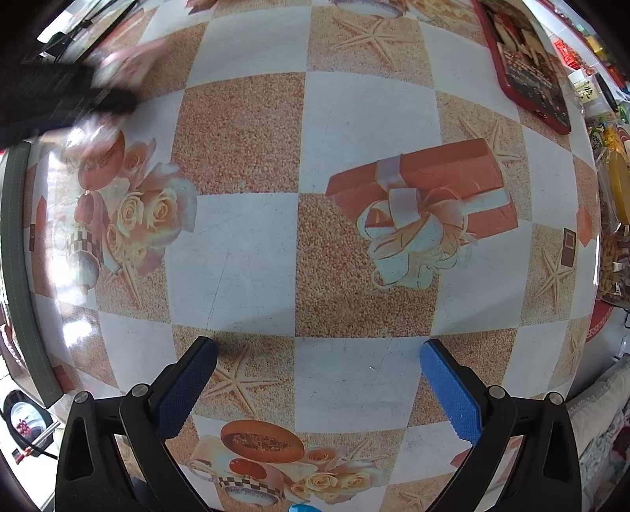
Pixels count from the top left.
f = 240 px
Question: depth check: pixel (261, 172) beyond pixel (224, 440)?
Answer: no

Question: How far is pixel (193, 310) located from pixel (181, 317) (meters)?
Answer: Roughly 0.010 metres in a straight line.

Question: What depth does the camera see pixel (181, 317) at (meters)?
Answer: Close to 0.109 metres.

